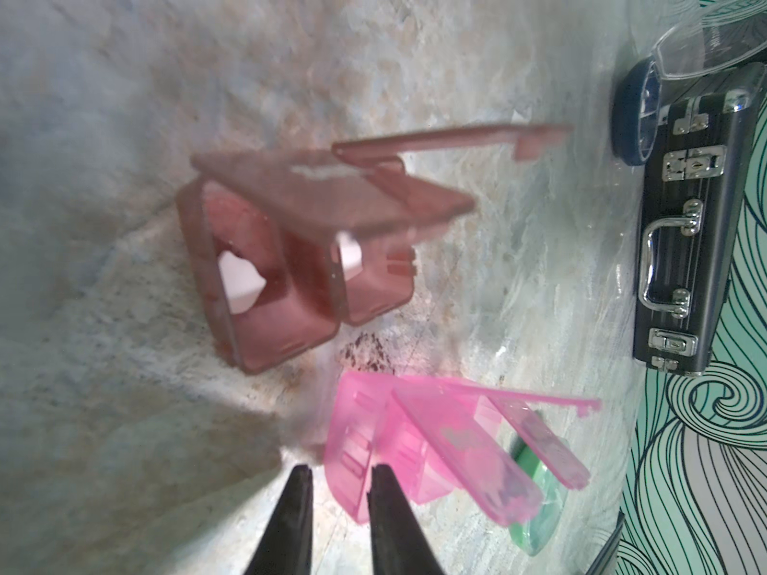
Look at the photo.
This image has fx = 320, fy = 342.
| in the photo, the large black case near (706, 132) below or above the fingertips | above |
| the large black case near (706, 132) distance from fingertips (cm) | 43.6 |
